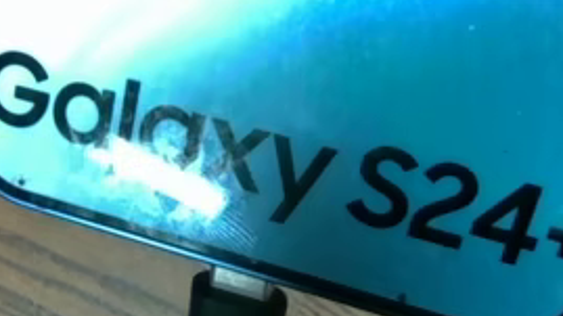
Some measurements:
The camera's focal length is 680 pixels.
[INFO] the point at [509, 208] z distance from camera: 7.0 centimeters
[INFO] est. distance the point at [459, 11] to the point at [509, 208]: 2.0 centimeters
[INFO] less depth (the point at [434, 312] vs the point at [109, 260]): the point at [434, 312]
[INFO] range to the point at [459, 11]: 6.9 centimeters
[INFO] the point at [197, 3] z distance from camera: 7.3 centimeters
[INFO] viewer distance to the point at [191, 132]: 7.5 centimeters
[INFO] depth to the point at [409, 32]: 7.0 centimeters
